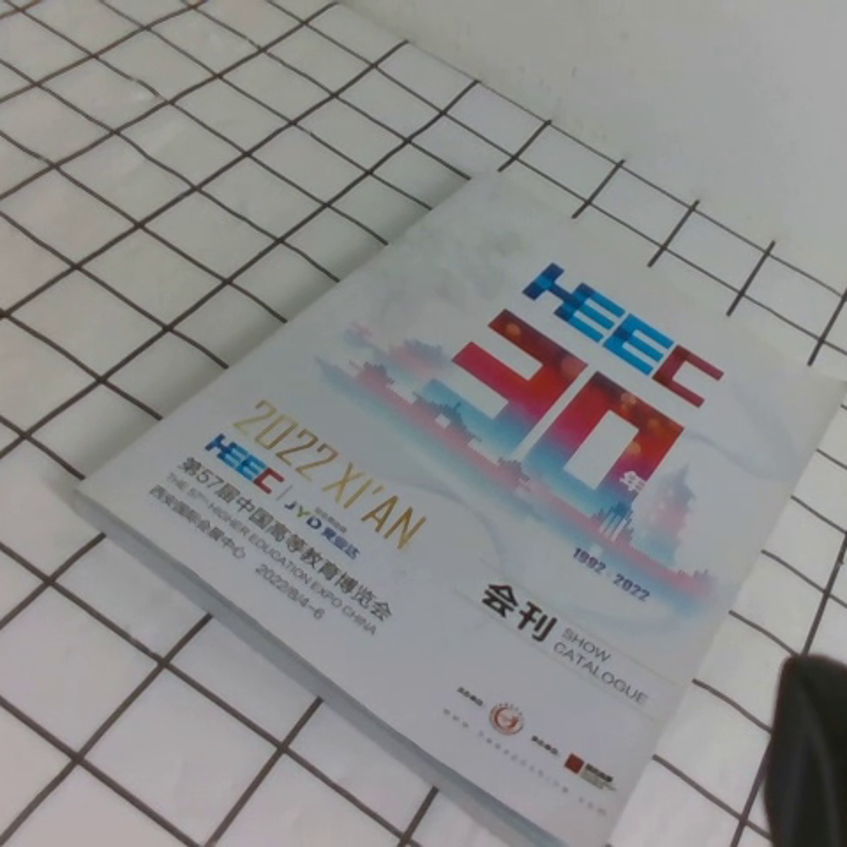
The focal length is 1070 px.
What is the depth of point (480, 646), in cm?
38.8
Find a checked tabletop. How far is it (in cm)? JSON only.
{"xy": [7, 583], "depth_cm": 36.5}
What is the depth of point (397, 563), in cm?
40.0
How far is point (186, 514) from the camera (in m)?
0.39
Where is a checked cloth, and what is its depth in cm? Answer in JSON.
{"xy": [7, 265], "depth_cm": 44.9}
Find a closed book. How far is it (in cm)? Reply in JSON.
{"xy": [466, 512], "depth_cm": 42.4}
